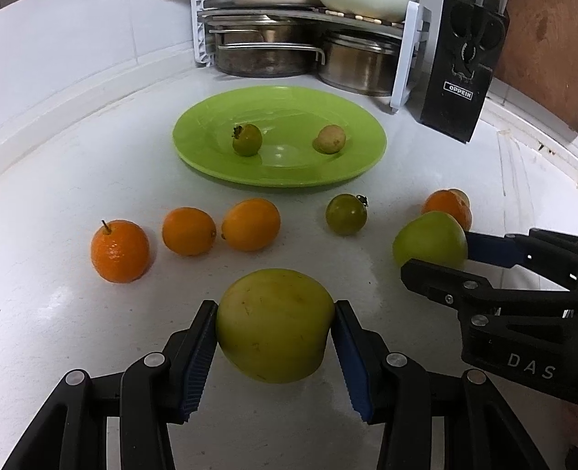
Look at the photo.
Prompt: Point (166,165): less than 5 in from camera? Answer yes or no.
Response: No.

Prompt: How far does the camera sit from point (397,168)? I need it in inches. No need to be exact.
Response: 10

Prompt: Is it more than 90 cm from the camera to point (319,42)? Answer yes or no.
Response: No.

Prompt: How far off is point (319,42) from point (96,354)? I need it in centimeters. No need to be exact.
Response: 49

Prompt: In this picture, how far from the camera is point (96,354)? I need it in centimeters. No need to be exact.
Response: 13

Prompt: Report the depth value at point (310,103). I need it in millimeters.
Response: 328

